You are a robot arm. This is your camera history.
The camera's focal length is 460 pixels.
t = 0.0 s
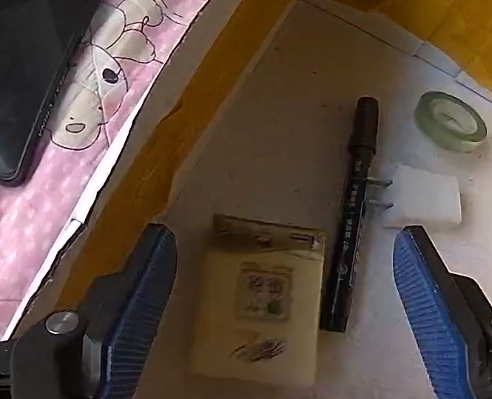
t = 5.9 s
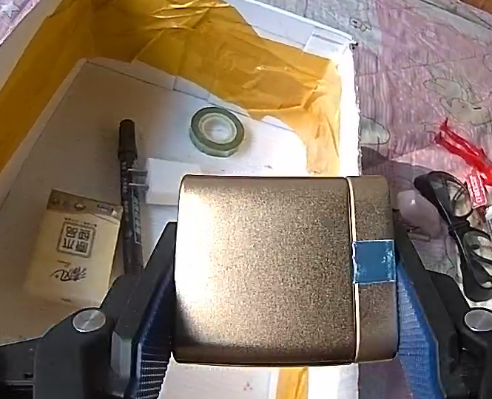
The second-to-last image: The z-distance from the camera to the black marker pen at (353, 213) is 235 mm.
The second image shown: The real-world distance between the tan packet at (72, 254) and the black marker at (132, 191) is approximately 73 mm.
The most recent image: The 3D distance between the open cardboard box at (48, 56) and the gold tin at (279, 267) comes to 288 mm.
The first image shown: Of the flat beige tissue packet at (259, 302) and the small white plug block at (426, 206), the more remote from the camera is the small white plug block.
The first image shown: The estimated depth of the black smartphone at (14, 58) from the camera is 239 mm.
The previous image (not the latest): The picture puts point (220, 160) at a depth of 244 mm.
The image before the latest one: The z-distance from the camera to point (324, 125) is 260 mm.
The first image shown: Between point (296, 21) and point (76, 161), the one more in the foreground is point (76, 161).
